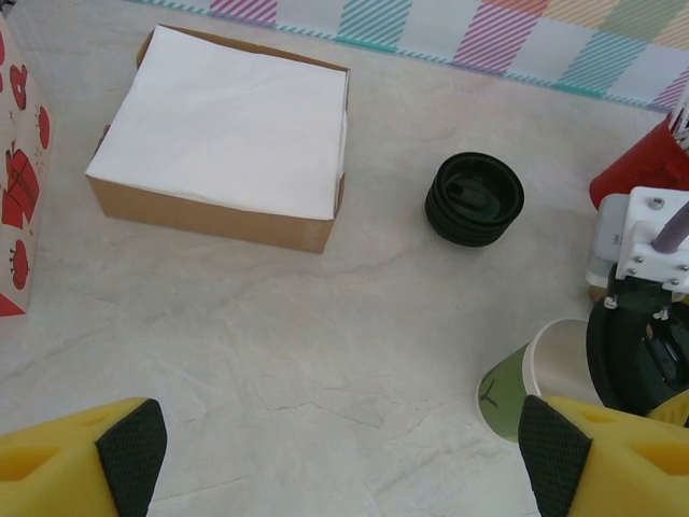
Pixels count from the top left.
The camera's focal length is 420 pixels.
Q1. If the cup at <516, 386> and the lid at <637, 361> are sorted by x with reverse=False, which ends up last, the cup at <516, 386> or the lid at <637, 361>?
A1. the lid

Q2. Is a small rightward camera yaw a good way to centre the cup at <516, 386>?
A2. yes

